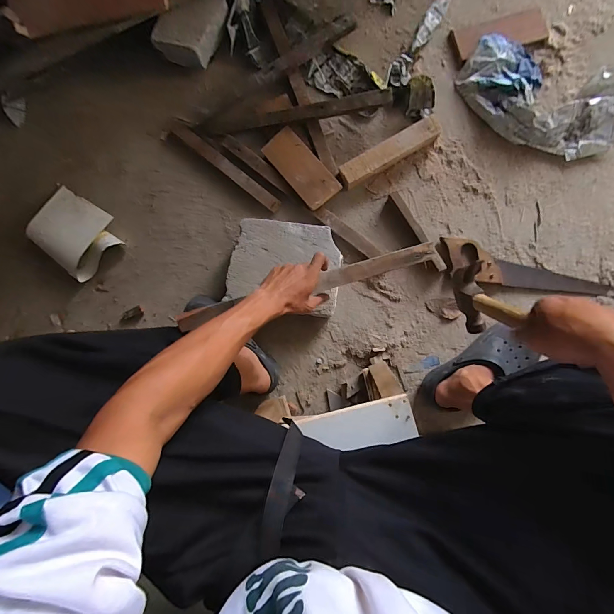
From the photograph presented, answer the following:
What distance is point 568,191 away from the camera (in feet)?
2.338

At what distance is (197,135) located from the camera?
0.796 metres

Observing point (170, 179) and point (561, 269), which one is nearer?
point (561, 269)

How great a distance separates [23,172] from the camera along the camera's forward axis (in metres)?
0.844

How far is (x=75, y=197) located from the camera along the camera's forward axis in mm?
809

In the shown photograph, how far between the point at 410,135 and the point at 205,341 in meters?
0.643

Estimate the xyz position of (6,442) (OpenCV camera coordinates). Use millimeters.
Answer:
(-299, 135, 318)

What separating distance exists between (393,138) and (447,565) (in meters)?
0.749

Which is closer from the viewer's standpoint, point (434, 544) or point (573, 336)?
point (573, 336)

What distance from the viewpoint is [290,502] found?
0.344 m

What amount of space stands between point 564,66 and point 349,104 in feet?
1.643

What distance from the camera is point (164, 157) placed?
823 mm

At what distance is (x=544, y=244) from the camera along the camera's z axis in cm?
72.1

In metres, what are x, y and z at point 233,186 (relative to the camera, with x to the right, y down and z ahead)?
(-0.178, -0.293, 0.778)

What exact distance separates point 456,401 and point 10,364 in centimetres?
66.6

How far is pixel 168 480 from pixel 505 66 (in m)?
0.998

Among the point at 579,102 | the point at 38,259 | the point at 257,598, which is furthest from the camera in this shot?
the point at 38,259

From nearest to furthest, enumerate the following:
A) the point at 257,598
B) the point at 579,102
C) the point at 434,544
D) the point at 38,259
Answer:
the point at 257,598, the point at 434,544, the point at 579,102, the point at 38,259

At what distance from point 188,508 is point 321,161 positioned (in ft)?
2.341

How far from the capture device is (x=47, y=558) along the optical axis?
0.186 metres

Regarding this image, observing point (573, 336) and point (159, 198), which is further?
point (159, 198)

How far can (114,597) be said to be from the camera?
0.197m

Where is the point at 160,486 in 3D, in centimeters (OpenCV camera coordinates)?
(-15.7, 19.3, 34.3)
